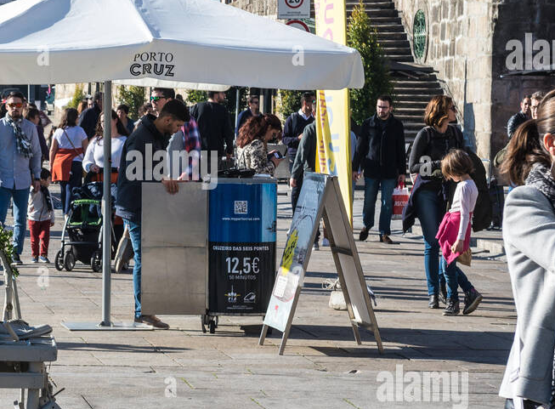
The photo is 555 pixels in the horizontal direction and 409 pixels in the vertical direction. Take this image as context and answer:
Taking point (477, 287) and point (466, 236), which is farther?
point (477, 287)

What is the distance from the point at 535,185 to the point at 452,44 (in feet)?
91.7

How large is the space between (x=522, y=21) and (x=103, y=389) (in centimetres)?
2119

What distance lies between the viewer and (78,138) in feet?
63.9

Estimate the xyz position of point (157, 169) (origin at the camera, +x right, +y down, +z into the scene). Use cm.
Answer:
(-93, -27, 1254)

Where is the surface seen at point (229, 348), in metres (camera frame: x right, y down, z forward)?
(-0.35, 1.05, 11.83)

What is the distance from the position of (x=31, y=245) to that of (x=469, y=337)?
312 inches

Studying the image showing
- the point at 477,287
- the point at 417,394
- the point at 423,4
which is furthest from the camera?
the point at 423,4

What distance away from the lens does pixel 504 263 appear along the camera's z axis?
732 inches

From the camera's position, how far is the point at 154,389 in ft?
32.2

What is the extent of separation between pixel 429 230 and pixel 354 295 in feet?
8.04

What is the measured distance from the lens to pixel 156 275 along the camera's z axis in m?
12.4

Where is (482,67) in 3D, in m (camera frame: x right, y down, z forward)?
(3.78, -2.53, 30.24)

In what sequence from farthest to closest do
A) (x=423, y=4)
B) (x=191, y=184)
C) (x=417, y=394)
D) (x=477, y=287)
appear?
(x=423, y=4) → (x=477, y=287) → (x=191, y=184) → (x=417, y=394)

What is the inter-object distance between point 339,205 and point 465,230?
6.67 feet

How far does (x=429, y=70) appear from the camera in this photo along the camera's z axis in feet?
109

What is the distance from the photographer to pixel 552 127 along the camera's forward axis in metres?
4.85

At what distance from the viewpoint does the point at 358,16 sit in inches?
1287

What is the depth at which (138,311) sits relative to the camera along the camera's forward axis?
12.6 m

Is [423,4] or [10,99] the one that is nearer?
[10,99]

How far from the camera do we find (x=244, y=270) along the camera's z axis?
12486 millimetres

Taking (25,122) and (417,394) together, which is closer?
(417,394)

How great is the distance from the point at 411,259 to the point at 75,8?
8581mm
